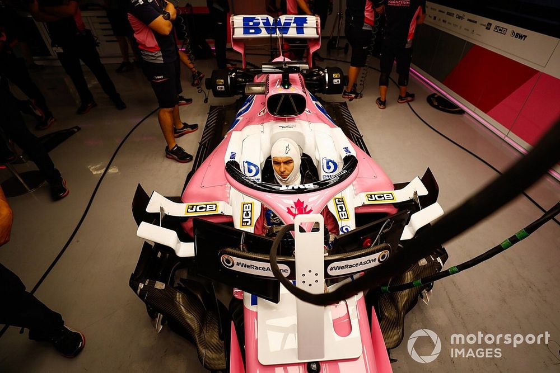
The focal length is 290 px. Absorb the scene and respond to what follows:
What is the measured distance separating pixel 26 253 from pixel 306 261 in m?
2.82

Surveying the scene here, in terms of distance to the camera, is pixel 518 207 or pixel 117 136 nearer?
pixel 518 207

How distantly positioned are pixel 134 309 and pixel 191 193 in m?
0.96

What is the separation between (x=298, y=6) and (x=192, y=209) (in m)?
4.63

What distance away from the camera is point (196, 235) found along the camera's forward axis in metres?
1.18

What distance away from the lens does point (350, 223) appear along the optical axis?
1822 mm

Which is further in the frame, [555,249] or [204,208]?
[555,249]

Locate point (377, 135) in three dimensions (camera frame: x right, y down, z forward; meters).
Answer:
(1.33, -0.70, 3.97)

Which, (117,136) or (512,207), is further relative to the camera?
(117,136)

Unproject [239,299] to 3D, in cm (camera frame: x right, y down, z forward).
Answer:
(-23, 65, 167)

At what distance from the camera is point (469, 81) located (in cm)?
425

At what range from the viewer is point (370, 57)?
615 centimetres

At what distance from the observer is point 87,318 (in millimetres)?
2129

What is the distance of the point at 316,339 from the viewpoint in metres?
1.23

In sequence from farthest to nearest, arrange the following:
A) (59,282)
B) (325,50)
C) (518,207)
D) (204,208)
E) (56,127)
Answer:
1. (325,50)
2. (56,127)
3. (518,207)
4. (59,282)
5. (204,208)

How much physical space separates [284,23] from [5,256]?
3.74 meters

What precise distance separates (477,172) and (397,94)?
6.93 ft

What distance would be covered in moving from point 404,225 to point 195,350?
161 cm

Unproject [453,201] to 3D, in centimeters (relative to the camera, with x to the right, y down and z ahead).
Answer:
(178, 15, 298)

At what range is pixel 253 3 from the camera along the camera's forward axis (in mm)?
6605

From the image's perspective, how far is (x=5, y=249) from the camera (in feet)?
8.53

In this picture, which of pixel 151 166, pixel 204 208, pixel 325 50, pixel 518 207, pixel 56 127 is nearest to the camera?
pixel 204 208

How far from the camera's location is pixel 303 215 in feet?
3.28
